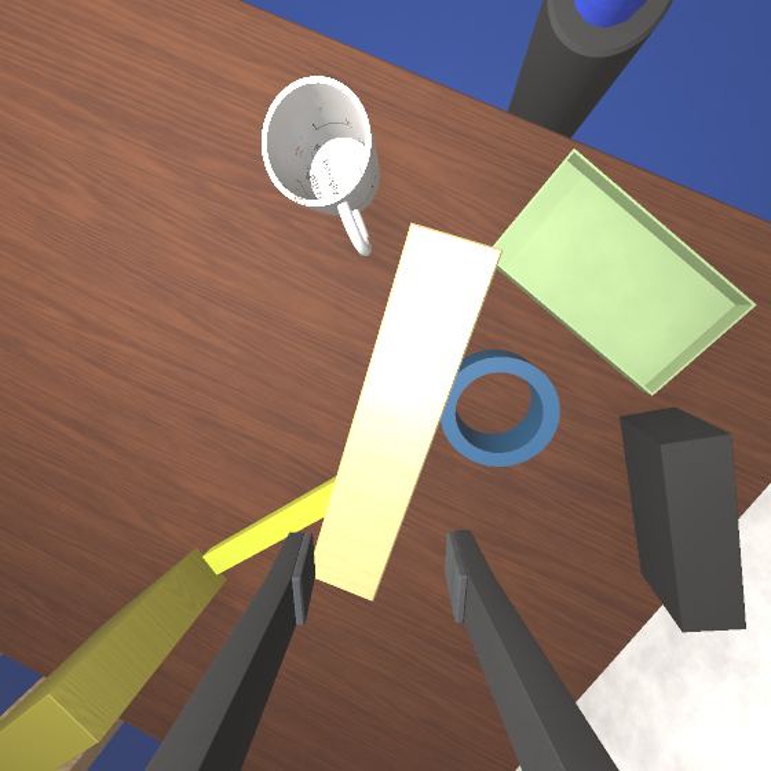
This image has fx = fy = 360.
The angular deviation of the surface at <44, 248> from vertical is 90°.
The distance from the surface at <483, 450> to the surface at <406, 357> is 8.4 in.
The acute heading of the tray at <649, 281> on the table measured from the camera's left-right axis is 39°.
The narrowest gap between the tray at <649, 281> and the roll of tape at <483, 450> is 1.8 in.
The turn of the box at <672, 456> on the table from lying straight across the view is 75°.
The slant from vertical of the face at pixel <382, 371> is 90°.
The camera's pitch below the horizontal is 73°.
